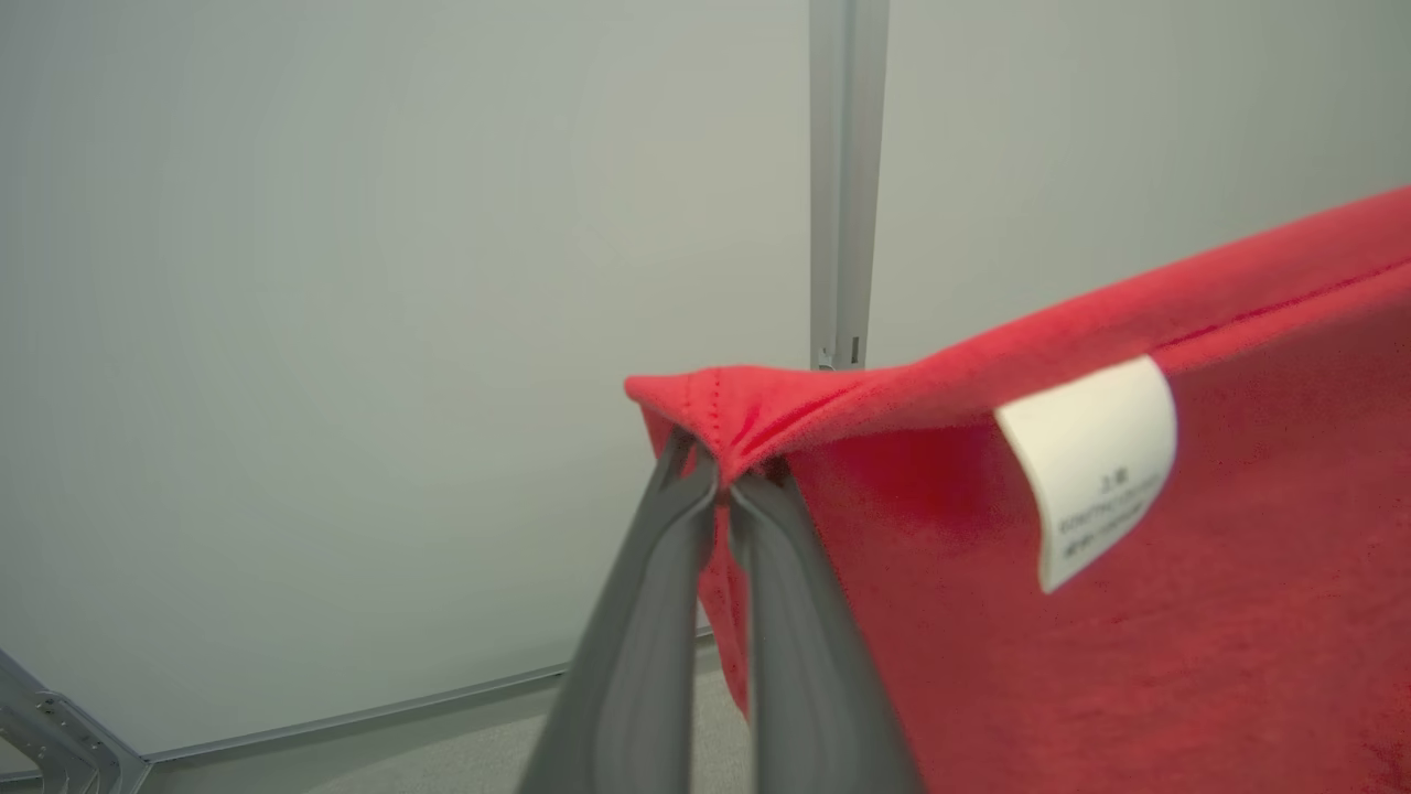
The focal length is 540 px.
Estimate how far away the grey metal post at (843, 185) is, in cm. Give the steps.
Real span: about 7.0 cm
Opposite edges: (810, 185), (878, 185)
Span in pixels = 878 - 810 = 68 px
Depth = focal length * real span / span in pixels = 540 * 7.0 / 68 = 55.6 cm
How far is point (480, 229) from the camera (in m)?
0.473
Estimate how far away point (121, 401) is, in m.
0.469
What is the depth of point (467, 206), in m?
0.461
